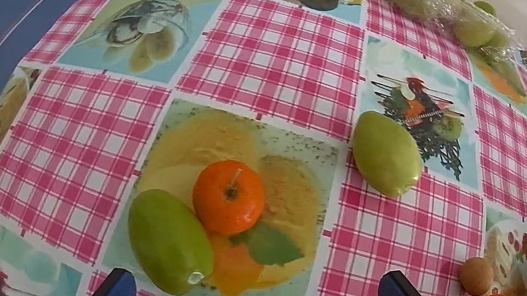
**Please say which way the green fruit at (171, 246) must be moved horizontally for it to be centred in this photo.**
Right.

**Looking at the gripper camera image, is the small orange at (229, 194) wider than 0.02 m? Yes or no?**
Yes.

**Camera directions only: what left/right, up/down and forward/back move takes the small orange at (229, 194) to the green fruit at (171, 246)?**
Left by 0.025 m; down by 0.023 m; back by 0.013 m.

